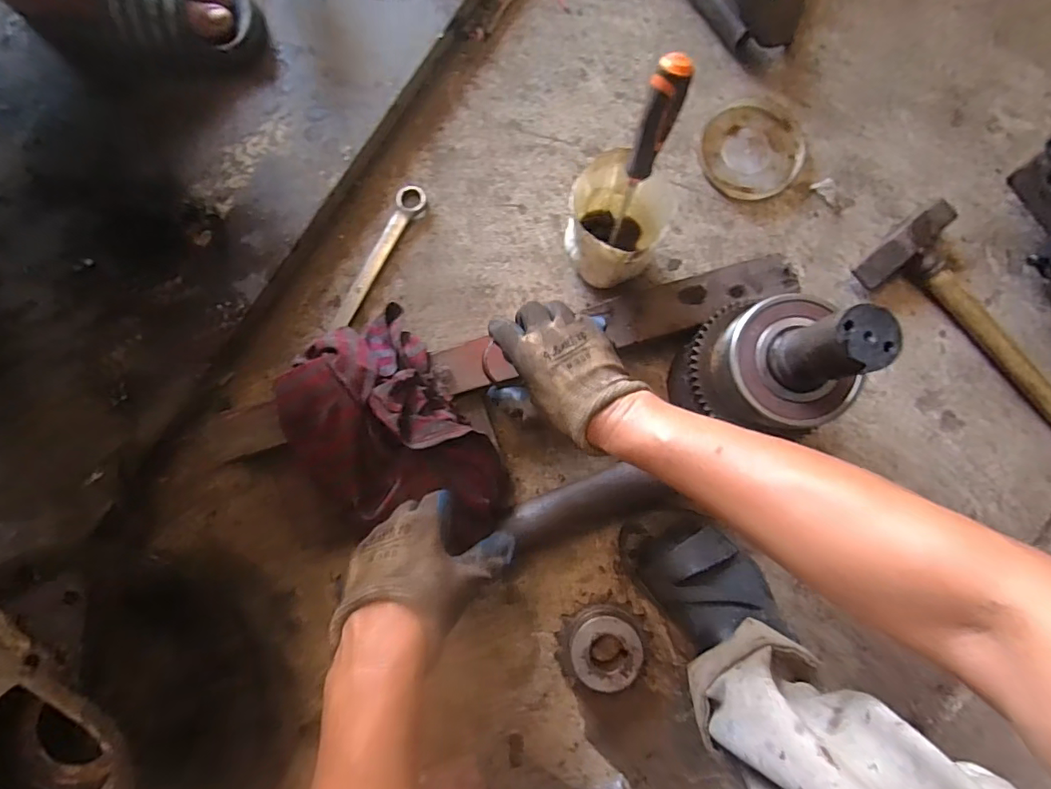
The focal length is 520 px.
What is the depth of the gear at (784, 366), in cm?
40.5
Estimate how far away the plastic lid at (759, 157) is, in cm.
59.7
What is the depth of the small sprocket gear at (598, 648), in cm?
52.7
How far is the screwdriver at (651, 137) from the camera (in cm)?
45.9
